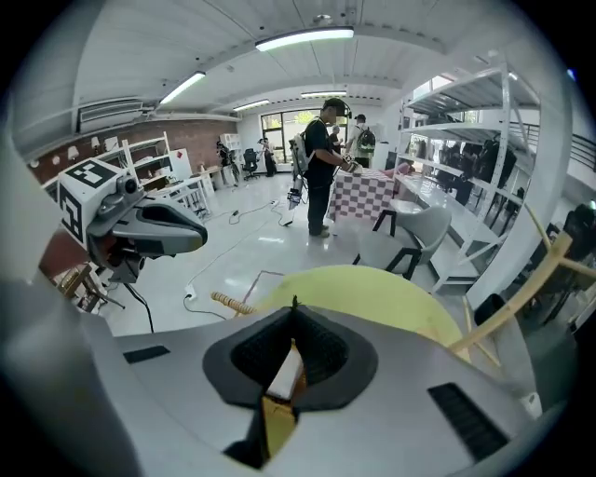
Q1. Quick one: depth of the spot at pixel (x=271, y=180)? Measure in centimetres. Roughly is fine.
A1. 471 centimetres

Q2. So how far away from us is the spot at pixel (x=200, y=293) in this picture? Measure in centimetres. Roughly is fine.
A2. 116 centimetres

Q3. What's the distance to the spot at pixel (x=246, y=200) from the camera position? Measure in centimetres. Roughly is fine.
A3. 314 centimetres

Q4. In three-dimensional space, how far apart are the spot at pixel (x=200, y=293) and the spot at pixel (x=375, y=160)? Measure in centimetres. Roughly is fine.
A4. 592 centimetres

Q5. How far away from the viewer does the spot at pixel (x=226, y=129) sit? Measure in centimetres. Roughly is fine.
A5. 448 centimetres

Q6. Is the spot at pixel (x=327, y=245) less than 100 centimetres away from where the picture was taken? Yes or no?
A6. no

